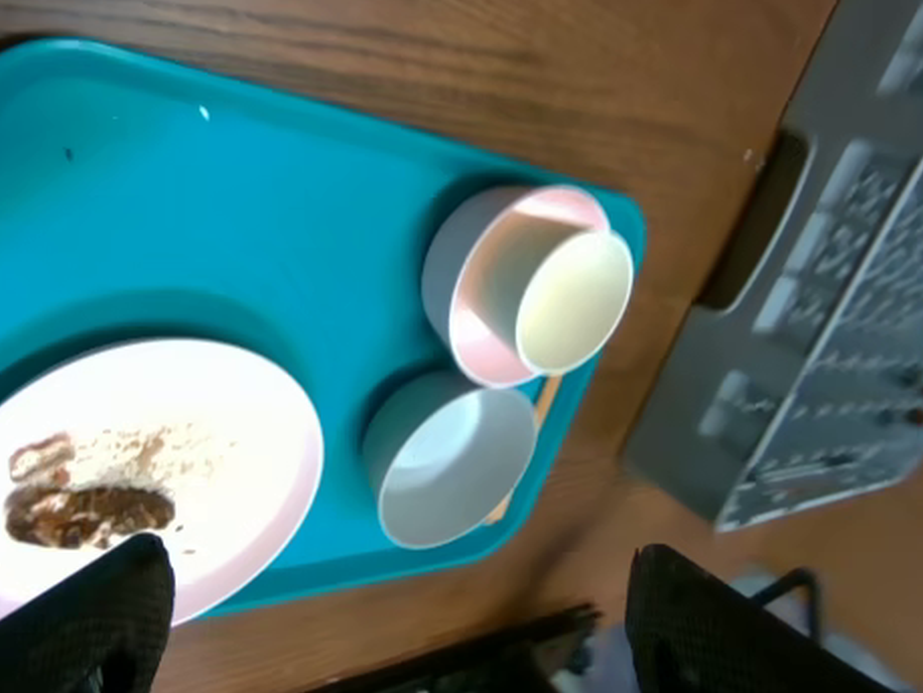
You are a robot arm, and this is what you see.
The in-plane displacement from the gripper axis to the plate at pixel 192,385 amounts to 103 mm to the left and 89 mm down.
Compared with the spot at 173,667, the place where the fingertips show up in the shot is higher.
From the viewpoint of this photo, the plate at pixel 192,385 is 319 mm away.
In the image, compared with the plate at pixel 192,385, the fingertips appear lower.
